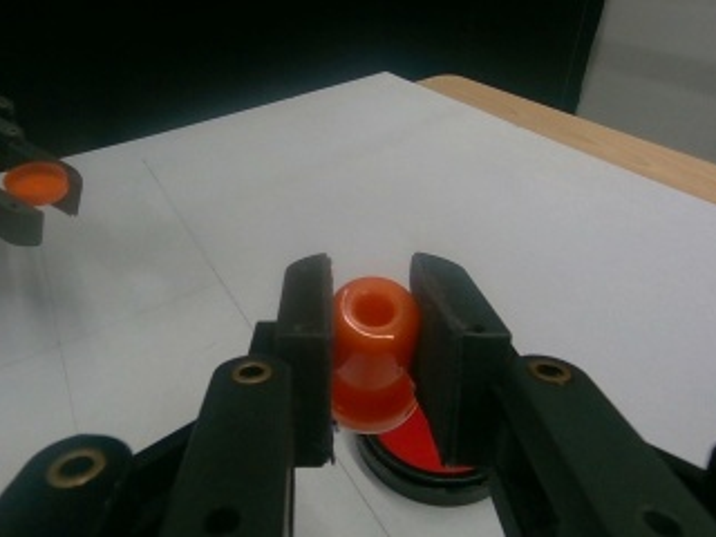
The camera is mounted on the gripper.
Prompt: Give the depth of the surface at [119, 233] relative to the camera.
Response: 12.8 inches.

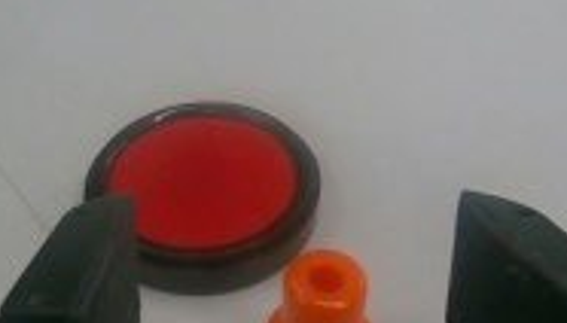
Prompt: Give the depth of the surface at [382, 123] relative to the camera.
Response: 9.1 inches.

